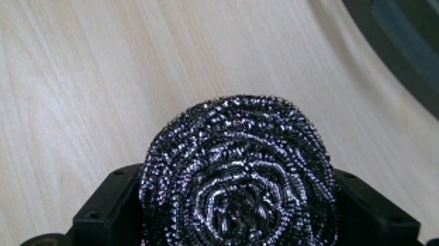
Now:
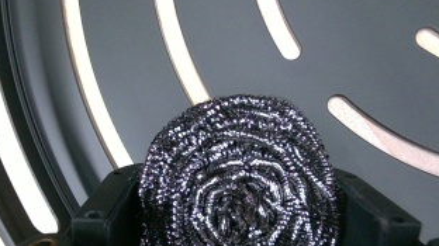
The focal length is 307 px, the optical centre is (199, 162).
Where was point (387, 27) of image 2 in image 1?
out of view
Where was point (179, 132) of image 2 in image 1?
moved
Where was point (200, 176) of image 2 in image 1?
moved
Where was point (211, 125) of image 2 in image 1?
moved
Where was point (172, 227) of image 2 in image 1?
moved
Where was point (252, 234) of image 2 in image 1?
moved
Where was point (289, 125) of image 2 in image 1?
moved
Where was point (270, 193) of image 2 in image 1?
moved
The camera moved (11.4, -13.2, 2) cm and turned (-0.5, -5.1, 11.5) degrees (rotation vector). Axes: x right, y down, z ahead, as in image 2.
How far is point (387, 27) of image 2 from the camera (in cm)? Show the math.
Match in image 1: out of view, so can't triangulate
Depth ≈ 11.7 cm
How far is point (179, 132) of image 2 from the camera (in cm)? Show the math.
Match in image 1: it moved, so can't triangulate
Depth ≈ 7.9 cm
